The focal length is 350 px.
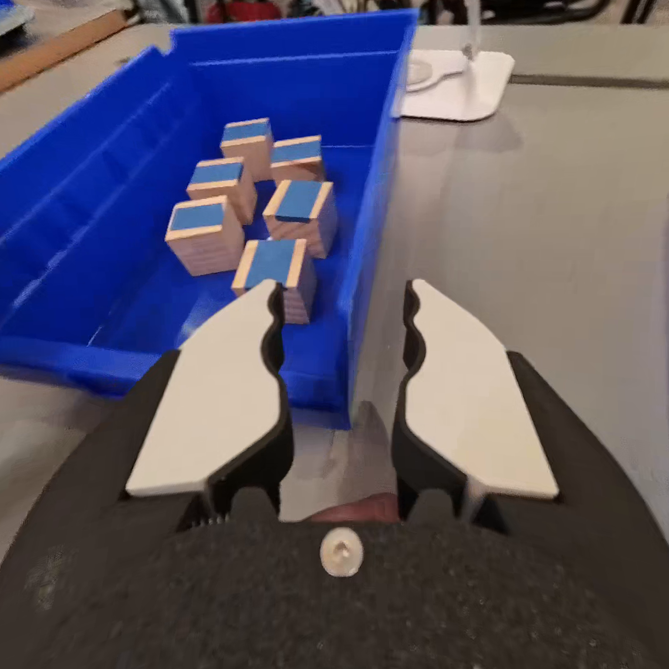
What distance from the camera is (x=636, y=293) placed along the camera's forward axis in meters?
0.21

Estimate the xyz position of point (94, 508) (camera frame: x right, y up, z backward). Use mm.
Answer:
(-39, -28, -61)

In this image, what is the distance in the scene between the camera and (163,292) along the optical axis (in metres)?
0.26

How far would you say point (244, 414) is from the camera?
0.250ft

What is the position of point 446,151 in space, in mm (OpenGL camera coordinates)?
(106, 172, -312)

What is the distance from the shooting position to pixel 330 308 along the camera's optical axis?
234 millimetres

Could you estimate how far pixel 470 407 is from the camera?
0.08 metres

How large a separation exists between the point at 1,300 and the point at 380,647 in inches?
9.86

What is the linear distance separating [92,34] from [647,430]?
1.01 metres

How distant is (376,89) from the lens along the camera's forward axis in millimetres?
284

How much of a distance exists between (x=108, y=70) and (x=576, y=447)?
0.78m

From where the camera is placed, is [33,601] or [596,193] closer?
[33,601]

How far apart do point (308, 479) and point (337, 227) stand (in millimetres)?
185

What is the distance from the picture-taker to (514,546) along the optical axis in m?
0.05

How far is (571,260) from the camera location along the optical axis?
22.6cm

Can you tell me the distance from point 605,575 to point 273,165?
0.28 meters

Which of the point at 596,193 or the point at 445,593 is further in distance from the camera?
the point at 596,193

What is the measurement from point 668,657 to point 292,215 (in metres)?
0.23

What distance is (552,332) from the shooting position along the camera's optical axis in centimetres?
20.1

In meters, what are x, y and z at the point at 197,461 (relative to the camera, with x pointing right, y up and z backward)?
(-0.025, -0.023, -0.068)

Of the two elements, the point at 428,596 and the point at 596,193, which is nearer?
the point at 428,596
